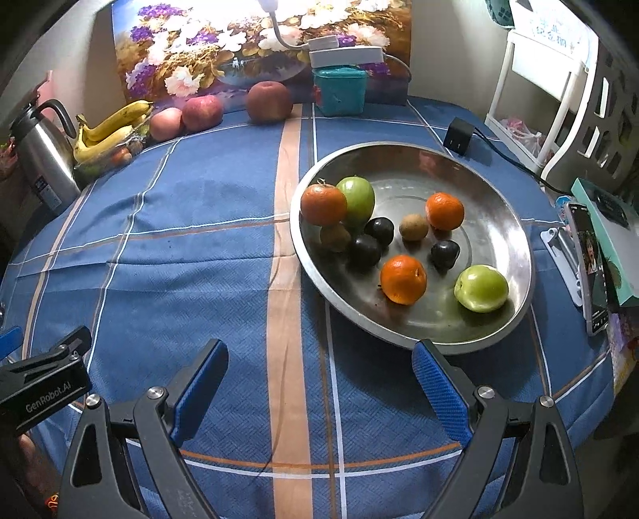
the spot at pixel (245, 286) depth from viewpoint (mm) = 197
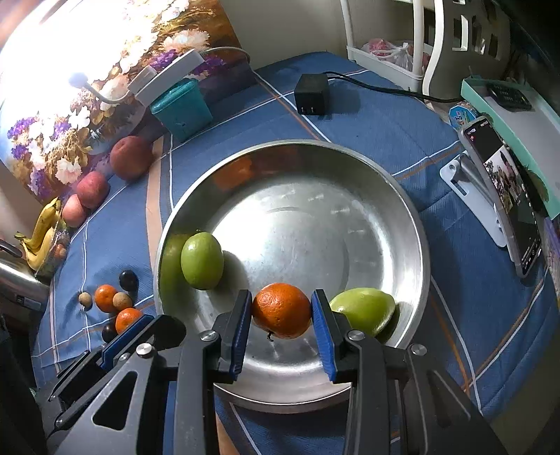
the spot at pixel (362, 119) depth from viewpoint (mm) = 233
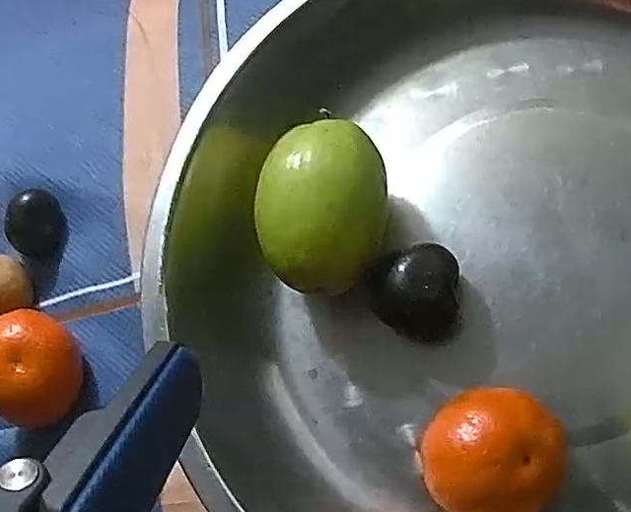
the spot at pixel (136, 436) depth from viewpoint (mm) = 93
